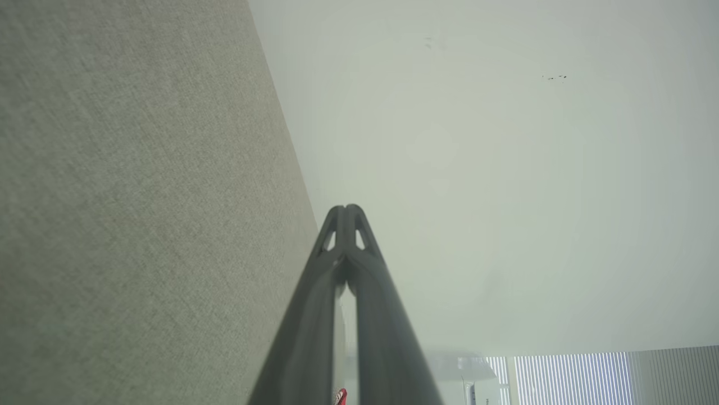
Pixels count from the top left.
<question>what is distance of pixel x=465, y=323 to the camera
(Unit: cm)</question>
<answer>Relative to the camera, pixel x=465, y=323 sits at a depth of 105.1 cm.</answer>
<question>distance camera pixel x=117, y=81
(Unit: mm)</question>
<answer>Looking through the camera, pixel x=117, y=81 is about 148 mm away.</answer>
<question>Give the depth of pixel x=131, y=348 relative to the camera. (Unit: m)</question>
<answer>The camera is separated from pixel x=131, y=348 by 0.146 m.</answer>
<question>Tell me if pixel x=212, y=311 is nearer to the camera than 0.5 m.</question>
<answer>Yes.</answer>
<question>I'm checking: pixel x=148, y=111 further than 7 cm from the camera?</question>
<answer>Yes.</answer>
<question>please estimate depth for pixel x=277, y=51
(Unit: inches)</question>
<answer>From the lens, pixel x=277, y=51 is about 21.5 in away.</answer>
